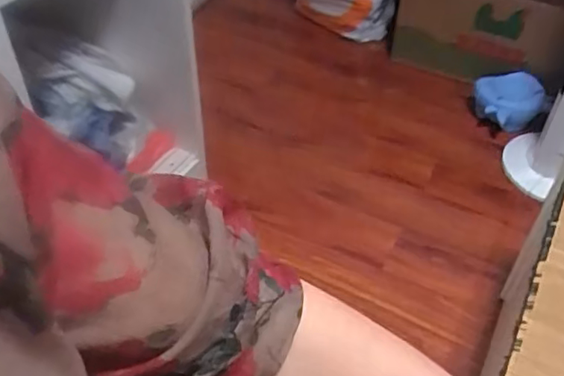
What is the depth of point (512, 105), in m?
1.57
